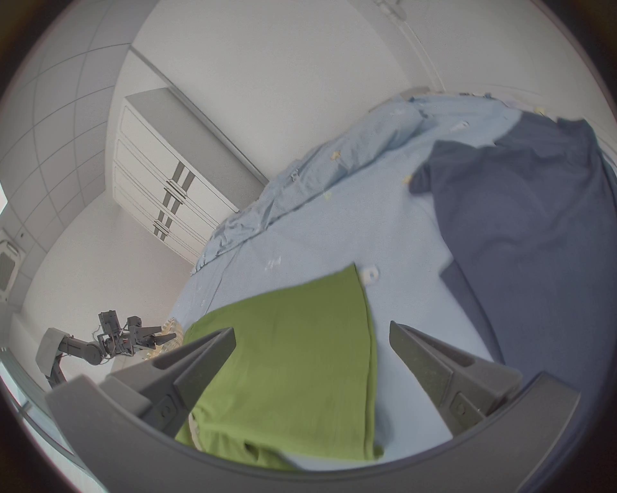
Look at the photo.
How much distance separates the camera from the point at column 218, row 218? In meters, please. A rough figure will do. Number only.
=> 1.43
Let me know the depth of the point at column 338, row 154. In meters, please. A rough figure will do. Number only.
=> 0.44
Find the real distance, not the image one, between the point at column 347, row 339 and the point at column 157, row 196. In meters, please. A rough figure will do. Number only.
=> 2.04
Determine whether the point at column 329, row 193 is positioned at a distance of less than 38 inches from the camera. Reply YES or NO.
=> YES
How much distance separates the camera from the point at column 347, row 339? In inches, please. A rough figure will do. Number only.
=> 6
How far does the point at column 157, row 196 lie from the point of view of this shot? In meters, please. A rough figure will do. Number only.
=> 1.31
